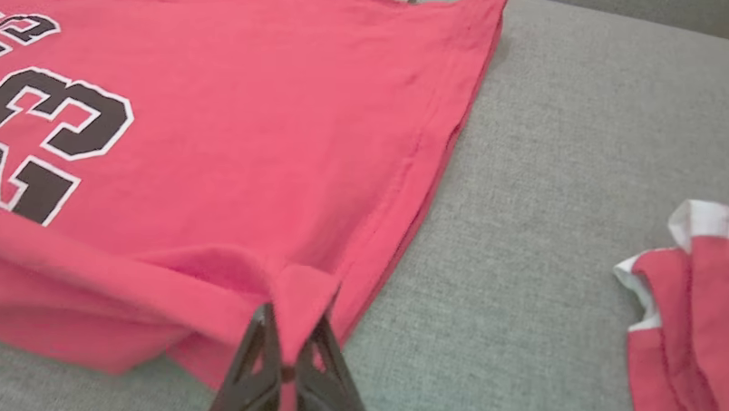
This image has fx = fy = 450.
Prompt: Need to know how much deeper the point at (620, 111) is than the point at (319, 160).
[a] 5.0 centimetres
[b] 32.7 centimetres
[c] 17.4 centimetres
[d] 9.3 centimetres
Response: a

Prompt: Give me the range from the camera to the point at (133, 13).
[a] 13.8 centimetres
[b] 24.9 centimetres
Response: b

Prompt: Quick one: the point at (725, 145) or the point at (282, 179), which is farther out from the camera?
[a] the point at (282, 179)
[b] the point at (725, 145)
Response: b

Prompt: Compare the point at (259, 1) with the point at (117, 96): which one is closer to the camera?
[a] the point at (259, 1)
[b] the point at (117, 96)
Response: b

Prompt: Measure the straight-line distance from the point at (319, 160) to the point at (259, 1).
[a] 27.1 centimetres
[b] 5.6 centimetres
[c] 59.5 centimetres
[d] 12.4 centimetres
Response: d

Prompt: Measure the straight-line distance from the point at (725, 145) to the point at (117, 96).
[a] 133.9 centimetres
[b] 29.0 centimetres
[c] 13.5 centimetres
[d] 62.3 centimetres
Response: b

